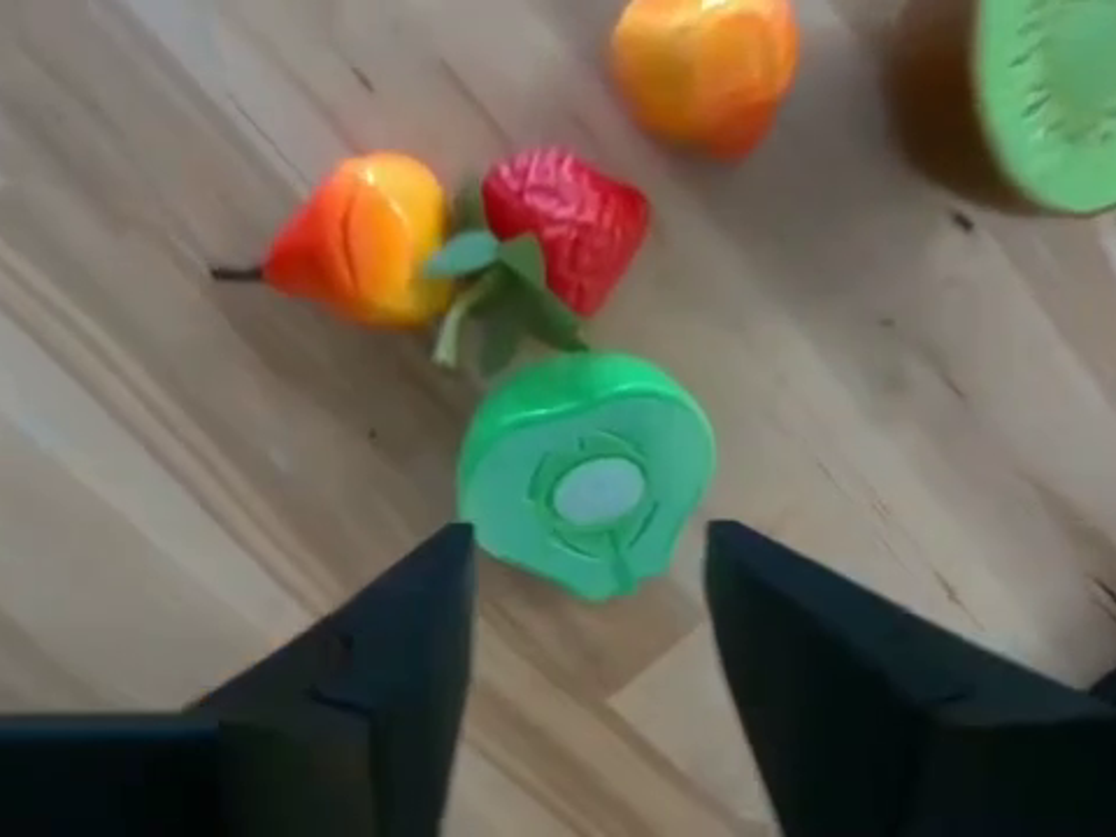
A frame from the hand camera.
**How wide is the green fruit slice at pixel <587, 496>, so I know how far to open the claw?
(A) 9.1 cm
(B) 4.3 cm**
B

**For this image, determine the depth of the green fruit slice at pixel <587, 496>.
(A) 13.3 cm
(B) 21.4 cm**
A

